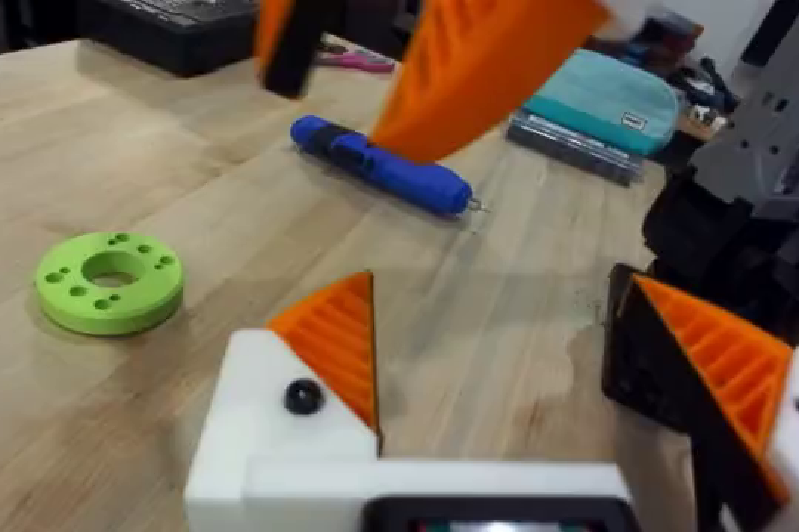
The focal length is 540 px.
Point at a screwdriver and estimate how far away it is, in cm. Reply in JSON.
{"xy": [426, 185], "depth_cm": 53.9}
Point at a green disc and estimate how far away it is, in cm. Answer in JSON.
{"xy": [107, 280], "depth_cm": 37.4}
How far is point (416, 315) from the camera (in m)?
0.430
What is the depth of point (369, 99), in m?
0.769
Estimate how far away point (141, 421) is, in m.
0.300
